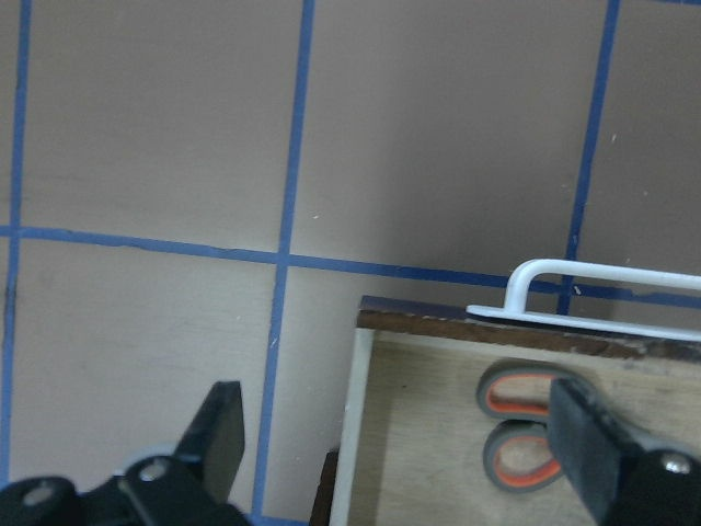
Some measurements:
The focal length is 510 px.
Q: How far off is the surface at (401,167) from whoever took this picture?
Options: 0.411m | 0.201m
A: 0.411m
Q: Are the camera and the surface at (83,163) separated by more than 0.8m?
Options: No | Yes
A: No
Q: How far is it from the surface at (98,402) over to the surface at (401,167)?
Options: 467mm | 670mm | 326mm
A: 326mm
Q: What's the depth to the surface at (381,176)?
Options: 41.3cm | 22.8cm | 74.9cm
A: 41.3cm
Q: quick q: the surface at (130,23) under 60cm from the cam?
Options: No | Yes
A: Yes
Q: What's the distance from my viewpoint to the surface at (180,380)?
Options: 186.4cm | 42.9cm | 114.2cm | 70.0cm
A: 42.9cm
